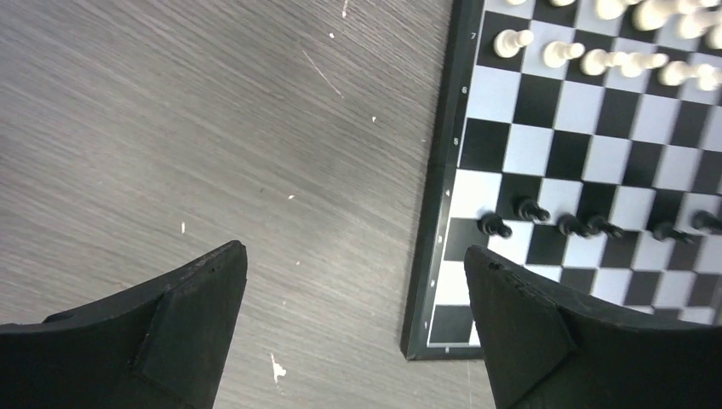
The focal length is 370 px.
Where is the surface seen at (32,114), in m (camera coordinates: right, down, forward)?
(-0.181, -0.051, 0.201)

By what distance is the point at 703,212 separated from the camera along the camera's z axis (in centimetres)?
28.2

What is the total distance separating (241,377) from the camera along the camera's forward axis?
259mm

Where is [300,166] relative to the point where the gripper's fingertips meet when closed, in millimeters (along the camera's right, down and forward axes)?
(-36, -43, 85)

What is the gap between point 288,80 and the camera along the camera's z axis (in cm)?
22.1

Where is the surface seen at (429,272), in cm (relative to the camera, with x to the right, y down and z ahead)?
(4.7, 4.4, 25.1)

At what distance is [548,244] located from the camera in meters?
0.262

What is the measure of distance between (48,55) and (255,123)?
4.42 inches

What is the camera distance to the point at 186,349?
9.7 cm

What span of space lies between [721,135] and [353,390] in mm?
334

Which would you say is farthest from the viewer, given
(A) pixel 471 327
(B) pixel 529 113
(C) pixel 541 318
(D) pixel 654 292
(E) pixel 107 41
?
(D) pixel 654 292

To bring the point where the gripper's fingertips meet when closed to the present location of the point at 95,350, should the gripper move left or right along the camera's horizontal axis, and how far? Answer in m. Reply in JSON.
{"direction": "left", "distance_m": 0.044}

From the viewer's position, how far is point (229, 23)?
0.684 feet

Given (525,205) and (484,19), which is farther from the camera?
(525,205)

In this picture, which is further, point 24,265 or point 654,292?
point 654,292

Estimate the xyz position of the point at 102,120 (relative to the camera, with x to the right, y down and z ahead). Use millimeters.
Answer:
(-147, -49, 208)

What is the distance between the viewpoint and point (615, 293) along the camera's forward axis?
284 millimetres

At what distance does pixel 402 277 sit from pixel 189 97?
18.1 cm

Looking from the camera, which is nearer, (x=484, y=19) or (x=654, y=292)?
(x=484, y=19)

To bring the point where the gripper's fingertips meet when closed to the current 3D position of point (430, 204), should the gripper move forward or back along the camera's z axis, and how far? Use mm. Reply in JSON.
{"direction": "forward", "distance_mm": 95}

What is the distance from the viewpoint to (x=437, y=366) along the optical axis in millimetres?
289

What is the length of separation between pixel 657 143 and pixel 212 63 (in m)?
0.305

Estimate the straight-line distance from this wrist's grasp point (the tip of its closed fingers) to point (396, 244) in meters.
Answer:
0.113

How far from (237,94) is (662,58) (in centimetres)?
25.9

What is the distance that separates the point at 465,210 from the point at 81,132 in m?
0.236

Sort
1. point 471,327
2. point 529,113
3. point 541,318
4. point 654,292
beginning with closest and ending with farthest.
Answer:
point 541,318 → point 529,113 → point 471,327 → point 654,292

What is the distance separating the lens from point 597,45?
235mm
